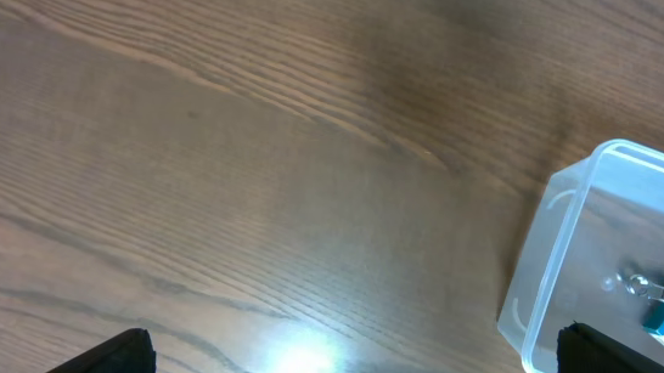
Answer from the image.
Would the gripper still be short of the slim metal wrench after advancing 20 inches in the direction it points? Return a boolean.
false
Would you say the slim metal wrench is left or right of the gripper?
right
